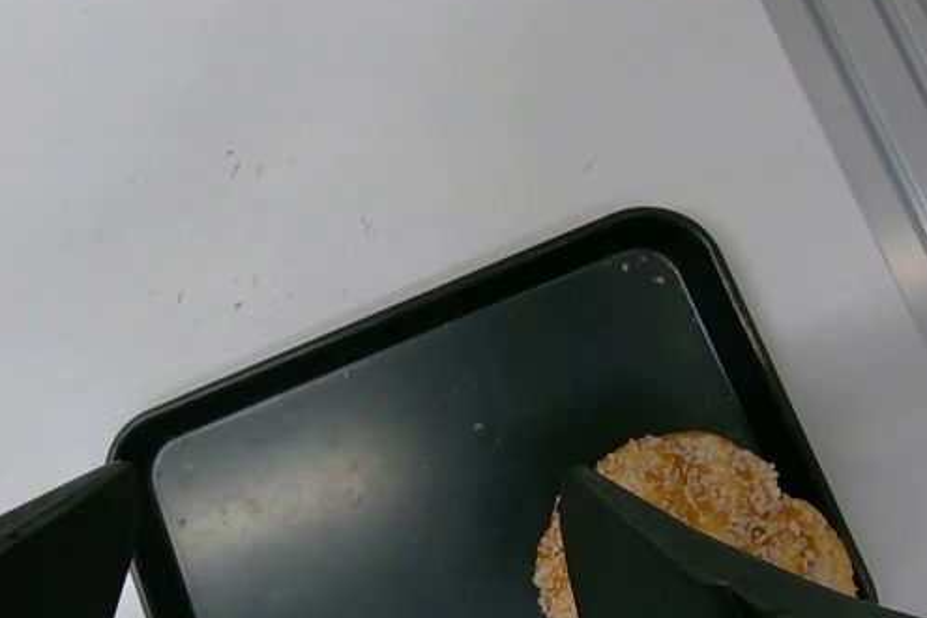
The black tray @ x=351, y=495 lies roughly 25.1 centimeters from the fingertips.
